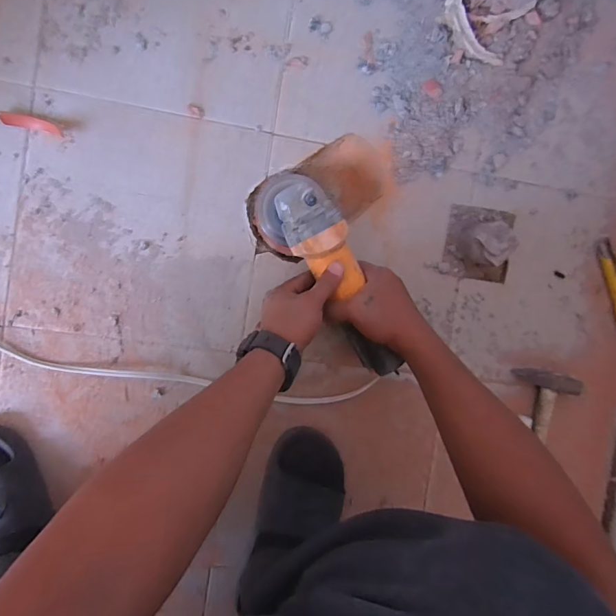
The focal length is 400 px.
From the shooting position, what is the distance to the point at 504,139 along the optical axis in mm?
595

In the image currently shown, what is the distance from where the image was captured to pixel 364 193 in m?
0.589

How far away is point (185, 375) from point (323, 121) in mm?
394

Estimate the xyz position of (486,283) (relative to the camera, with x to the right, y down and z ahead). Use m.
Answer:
(0.261, -0.038, 0.611)

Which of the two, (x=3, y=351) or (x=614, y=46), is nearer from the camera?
(x=3, y=351)

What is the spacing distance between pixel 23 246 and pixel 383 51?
543mm

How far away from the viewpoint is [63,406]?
0.513 metres

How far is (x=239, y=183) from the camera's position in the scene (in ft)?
1.700

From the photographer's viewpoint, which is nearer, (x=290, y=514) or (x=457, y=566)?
(x=457, y=566)

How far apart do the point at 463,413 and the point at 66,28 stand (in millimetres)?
639

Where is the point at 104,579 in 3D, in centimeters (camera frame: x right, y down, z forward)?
(-11.6, 15.3, 23.3)

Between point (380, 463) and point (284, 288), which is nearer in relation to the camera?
point (284, 288)

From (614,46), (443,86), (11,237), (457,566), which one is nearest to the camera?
(457,566)

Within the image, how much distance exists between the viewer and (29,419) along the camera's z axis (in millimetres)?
507

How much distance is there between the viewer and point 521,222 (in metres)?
0.630

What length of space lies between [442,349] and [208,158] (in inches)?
14.48

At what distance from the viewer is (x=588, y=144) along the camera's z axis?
0.633m

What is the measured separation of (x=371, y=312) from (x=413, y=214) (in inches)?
7.87

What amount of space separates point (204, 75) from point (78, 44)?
159mm

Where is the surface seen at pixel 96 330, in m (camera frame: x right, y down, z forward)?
(-0.275, 0.029, 0.509)

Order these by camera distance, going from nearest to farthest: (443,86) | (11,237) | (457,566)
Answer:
1. (457,566)
2. (11,237)
3. (443,86)

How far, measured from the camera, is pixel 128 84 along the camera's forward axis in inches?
18.86

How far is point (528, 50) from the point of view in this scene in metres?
0.577
